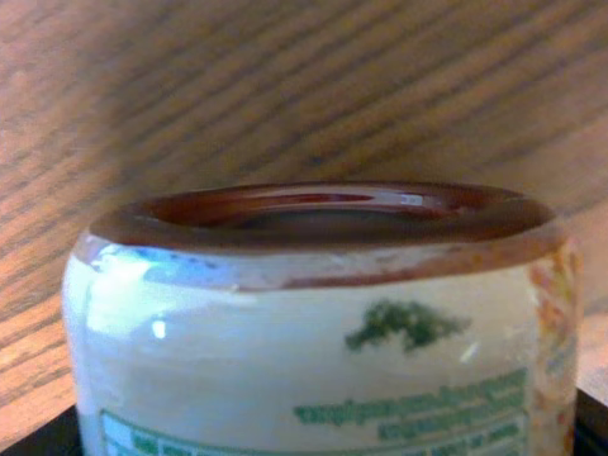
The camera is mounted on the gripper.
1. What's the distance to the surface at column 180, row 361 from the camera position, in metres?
It's about 0.050 metres away.
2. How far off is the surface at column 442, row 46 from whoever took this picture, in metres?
The surface at column 442, row 46 sits about 0.086 metres away.
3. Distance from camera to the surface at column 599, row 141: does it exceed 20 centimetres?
no
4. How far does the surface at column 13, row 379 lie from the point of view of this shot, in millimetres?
Roughly 115 millimetres from the viewpoint.
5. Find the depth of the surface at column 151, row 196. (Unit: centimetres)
10.0 centimetres from the camera.
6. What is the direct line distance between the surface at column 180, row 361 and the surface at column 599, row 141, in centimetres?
About 9.3 centimetres apart.
